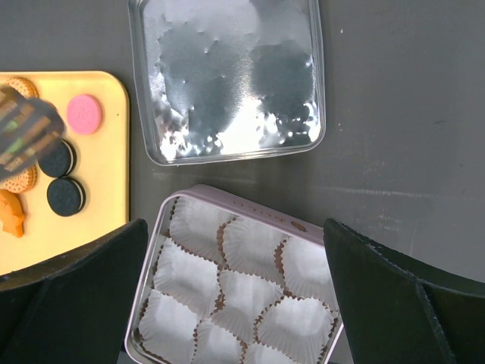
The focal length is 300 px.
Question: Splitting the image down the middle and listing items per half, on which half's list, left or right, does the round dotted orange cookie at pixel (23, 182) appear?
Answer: left

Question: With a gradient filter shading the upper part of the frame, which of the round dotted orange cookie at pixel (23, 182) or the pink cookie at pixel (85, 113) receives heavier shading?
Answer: the pink cookie

